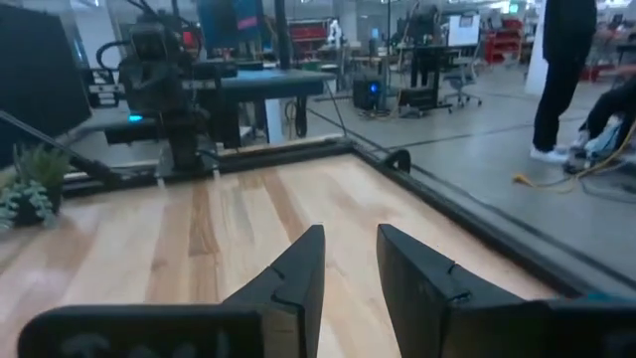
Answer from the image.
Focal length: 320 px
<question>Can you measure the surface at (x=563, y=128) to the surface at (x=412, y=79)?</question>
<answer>Roughly 7.1 ft.</answer>
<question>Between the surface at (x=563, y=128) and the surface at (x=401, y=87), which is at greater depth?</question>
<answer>The surface at (x=401, y=87).</answer>
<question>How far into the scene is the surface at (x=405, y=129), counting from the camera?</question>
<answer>Roughly 14.3 ft.</answer>
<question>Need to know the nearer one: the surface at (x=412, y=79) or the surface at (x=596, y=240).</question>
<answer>The surface at (x=596, y=240).</answer>
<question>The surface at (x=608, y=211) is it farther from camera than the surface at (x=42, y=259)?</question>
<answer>Yes.</answer>
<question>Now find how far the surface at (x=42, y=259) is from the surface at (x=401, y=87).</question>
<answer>Roughly 17.0 ft.</answer>
